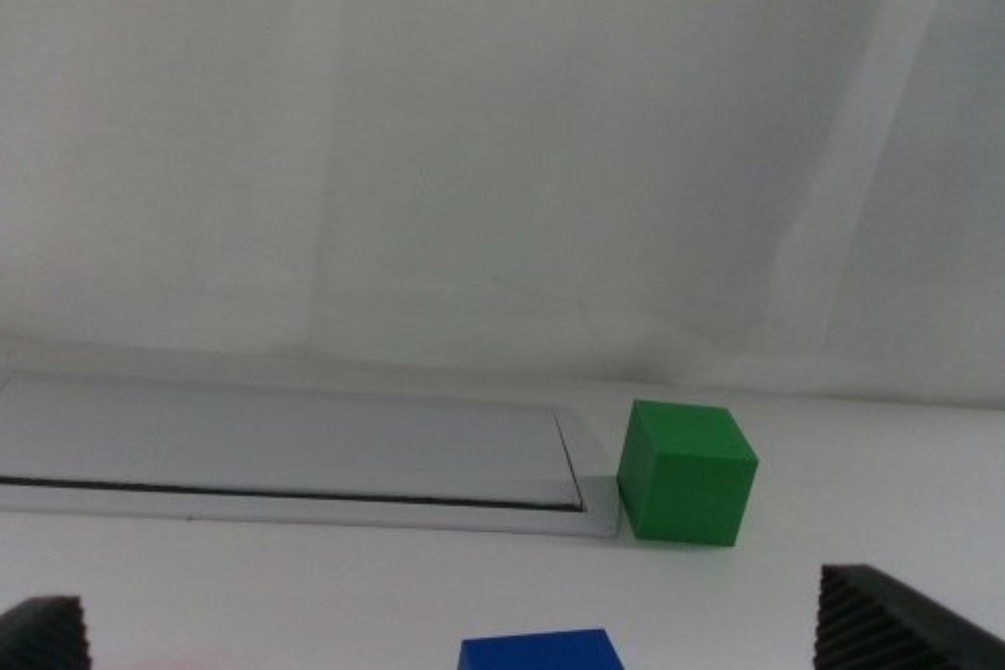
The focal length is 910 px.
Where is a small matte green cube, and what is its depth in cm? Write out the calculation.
Position in the image: (688, 472)
Edge pixels: (680, 541), (693, 406)
Apparent size = √((693 - 680)² + (541 - 406)²) = 136 px
True size ≈ 6.6 cm
Distance = focal length × true size / apparent size = 910 × 6.6 / 136 = 44.2 cm
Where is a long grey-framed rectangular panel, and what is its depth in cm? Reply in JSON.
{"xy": [249, 456], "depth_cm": 45.6}
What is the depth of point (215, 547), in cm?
39.1
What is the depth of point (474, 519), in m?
0.432
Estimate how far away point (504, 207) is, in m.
0.544
